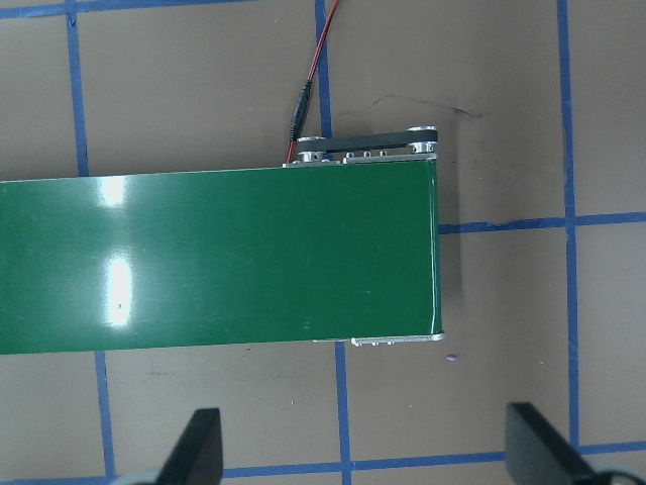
Q1. From where this photo was taken, how far away is the spot at (91, 248)?
A1. Looks like 15.9in.

Q2. From where this photo was taken, how far away is the spot at (497, 30)?
A2. Looks like 17.9in.

Q3. From where this photo was taken, how far away is the spot at (163, 370)?
A3. Looks like 18.7in.

